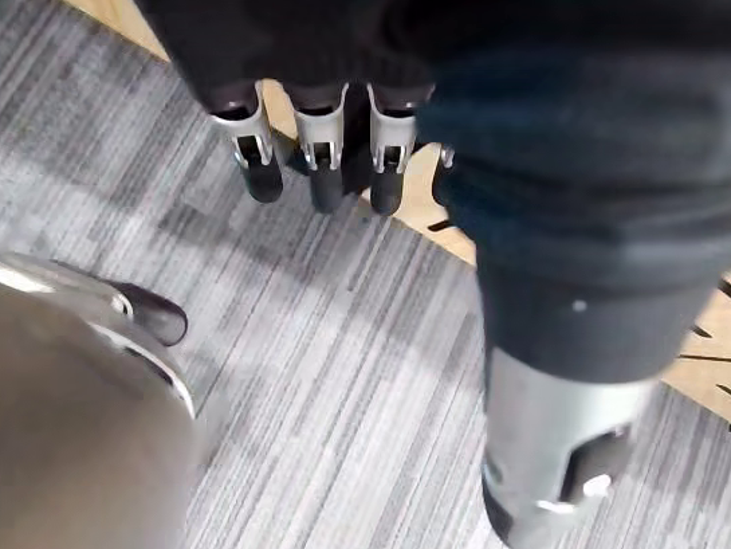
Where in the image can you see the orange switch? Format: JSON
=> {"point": null}
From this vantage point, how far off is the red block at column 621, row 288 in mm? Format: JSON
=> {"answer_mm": null}
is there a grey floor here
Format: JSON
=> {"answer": true}
